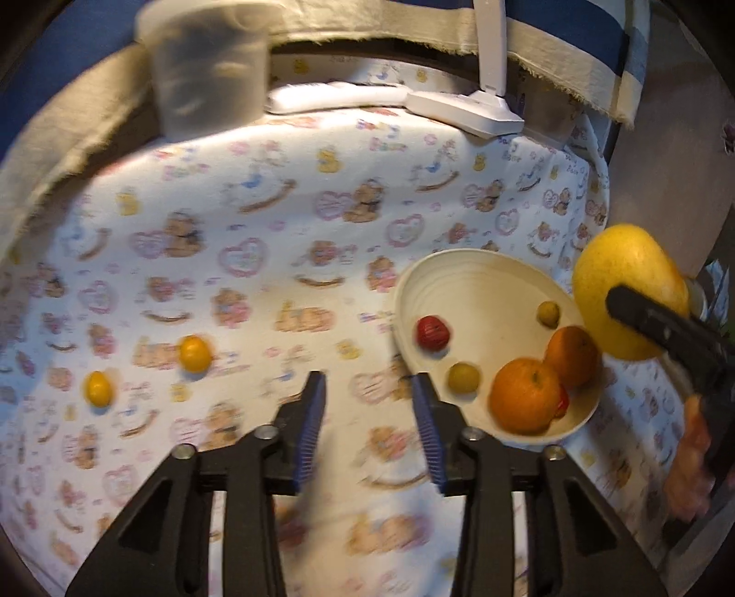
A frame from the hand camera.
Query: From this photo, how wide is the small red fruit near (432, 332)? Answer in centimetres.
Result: The small red fruit near (432, 332): about 2.5 cm.
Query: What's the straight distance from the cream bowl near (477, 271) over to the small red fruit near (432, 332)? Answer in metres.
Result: Approximately 0.108 m.
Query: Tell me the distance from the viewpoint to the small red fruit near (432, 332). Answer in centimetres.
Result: Looks like 19.4 cm.
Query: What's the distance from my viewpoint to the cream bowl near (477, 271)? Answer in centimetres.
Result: I'd say 26.3 cm.
